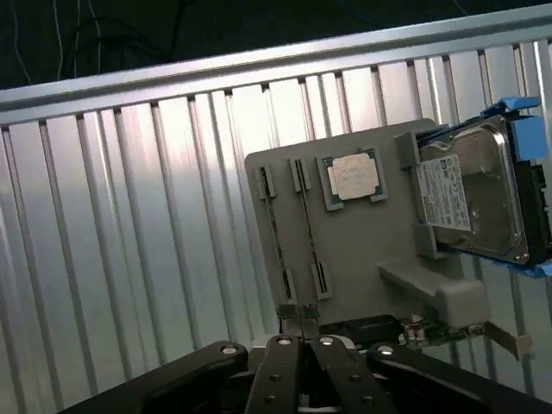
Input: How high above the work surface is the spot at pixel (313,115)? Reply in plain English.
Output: Its height is 0 in.
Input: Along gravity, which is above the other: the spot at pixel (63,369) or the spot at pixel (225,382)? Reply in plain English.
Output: The spot at pixel (225,382) is higher.
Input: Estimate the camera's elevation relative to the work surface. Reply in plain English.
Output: The camera is at 14 in.
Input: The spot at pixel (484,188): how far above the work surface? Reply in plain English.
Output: It's 5 in up.
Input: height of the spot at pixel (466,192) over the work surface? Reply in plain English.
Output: It's 4 in up.
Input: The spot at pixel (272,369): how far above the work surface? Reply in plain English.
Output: Its height is 11 in.
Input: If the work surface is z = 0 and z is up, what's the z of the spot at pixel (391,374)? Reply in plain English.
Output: Its height is 11 in.
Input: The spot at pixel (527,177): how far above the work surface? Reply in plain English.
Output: It's 6 in up.
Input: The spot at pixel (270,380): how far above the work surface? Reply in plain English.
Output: It's 11 in up.
